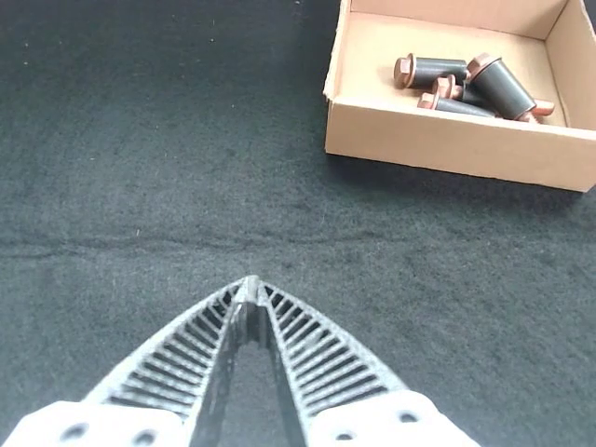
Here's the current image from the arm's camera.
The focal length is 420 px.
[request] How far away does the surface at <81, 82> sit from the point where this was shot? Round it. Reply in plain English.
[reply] The camera sees the surface at <81, 82> at a depth of 24 centimetres.
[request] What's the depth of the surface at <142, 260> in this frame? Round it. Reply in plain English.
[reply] The distance between the camera and the surface at <142, 260> comes out to 18 centimetres.
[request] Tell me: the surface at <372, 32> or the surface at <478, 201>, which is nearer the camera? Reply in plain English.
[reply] Measured from the camera, the closer of the surface at <372, 32> and the surface at <478, 201> is the surface at <478, 201>.
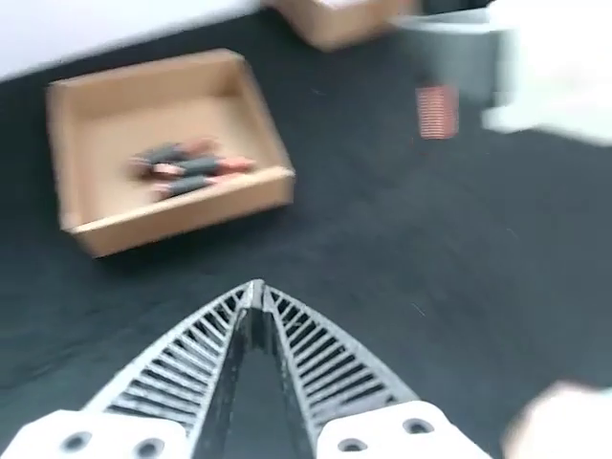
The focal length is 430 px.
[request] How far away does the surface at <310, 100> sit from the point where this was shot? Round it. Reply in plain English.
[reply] The camera sees the surface at <310, 100> at a depth of 43 centimetres.
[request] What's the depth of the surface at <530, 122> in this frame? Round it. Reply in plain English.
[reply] The distance between the camera and the surface at <530, 122> comes out to 44 centimetres.
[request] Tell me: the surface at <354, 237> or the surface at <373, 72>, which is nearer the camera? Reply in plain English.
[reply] Measured from the camera, the closer of the surface at <354, 237> and the surface at <373, 72> is the surface at <354, 237>.
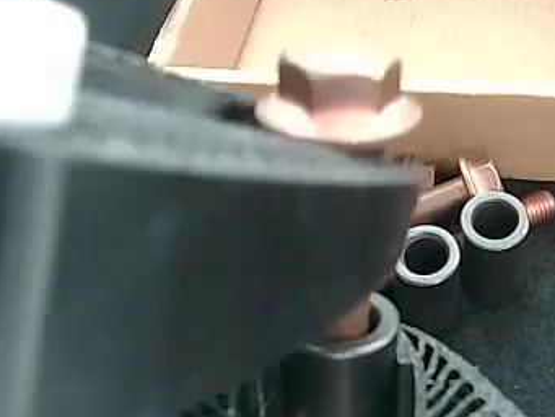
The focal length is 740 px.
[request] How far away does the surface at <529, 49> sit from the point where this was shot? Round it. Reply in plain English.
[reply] The camera sees the surface at <529, 49> at a depth of 26 centimetres.
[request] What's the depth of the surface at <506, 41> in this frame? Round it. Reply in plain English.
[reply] The distance between the camera and the surface at <506, 41> comes out to 27 centimetres.
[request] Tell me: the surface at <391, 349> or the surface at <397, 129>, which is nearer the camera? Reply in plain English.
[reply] Measured from the camera, the closer of the surface at <391, 349> and the surface at <397, 129> is the surface at <397, 129>.
